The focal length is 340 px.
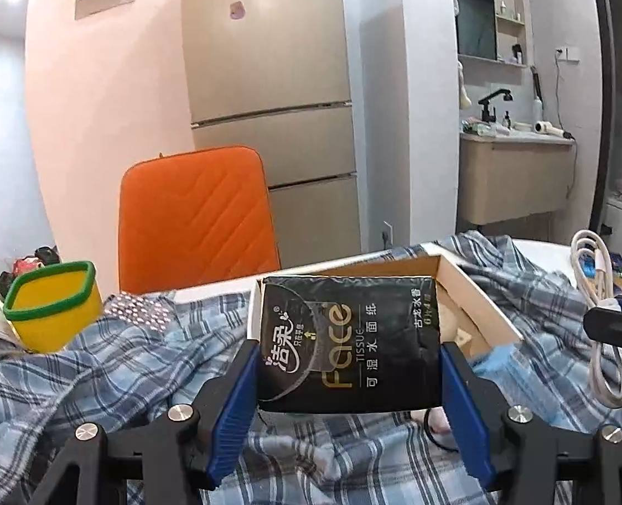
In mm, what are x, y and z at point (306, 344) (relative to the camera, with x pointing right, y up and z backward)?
(-2, -30, -108)

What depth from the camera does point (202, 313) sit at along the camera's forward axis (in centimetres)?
41.3

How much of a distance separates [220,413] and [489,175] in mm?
1523

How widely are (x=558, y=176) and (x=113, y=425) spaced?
197.7 centimetres

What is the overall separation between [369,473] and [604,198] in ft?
7.147

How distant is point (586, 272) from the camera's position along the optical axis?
0.386 m

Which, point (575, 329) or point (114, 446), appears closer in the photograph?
point (114, 446)

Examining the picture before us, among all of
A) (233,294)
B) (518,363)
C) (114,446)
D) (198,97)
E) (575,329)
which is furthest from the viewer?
(198,97)

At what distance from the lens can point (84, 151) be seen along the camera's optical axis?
1.293 meters

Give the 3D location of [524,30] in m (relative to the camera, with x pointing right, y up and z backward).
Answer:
(1.266, 1.400, -1.453)

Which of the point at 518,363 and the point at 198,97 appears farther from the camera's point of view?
the point at 198,97

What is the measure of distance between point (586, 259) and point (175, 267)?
0.775m

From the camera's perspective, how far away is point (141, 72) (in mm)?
1233

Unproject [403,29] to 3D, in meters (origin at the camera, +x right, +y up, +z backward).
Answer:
(0.319, 0.837, -1.035)

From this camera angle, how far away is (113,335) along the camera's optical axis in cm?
33.8

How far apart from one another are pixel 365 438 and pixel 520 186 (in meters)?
1.576

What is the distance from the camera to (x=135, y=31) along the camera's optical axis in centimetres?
114.2

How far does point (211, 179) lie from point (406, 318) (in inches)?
23.92

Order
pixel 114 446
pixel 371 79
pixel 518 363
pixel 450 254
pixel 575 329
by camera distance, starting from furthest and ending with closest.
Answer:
1. pixel 371 79
2. pixel 450 254
3. pixel 575 329
4. pixel 518 363
5. pixel 114 446

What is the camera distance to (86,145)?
1284mm

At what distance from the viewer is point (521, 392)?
0.673 ft

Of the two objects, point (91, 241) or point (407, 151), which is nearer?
point (407, 151)

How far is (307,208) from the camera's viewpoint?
3.730ft
